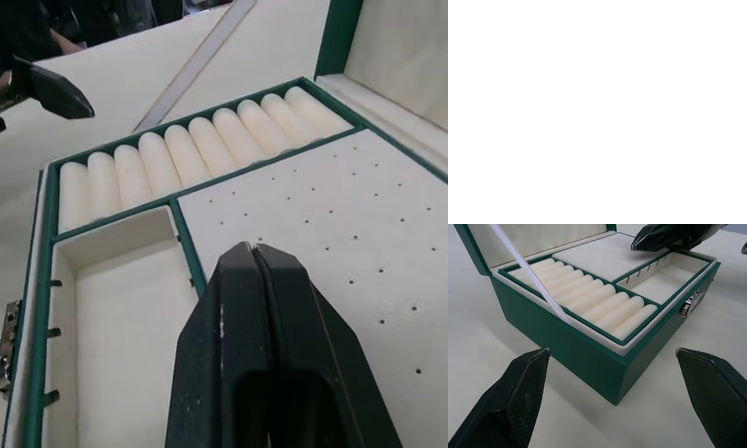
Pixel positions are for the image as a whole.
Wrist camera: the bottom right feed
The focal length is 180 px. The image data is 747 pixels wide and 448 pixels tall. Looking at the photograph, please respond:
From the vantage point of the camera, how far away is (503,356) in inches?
7.19

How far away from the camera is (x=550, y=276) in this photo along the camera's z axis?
0.640 feet

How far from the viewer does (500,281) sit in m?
0.178

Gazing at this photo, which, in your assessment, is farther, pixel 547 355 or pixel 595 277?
pixel 595 277

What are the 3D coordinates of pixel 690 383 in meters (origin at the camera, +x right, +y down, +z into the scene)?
(0.045, 0.023, 0.087)

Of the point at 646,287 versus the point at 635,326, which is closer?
the point at 635,326

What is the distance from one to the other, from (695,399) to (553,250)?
0.792 feet

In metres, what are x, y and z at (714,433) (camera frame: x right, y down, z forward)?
(0.045, 0.037, 0.069)

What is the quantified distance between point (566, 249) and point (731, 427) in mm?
252

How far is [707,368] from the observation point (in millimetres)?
74

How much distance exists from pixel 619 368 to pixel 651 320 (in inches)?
1.85

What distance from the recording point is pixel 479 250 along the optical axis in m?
0.176

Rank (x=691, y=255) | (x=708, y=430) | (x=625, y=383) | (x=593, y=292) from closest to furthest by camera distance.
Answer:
(x=708, y=430)
(x=625, y=383)
(x=593, y=292)
(x=691, y=255)

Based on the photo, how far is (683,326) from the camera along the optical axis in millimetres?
222

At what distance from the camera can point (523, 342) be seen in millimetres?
196

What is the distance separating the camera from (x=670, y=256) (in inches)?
9.74

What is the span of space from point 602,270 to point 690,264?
4.79 inches

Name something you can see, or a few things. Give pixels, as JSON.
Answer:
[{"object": "white strap", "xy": [538, 283]}]
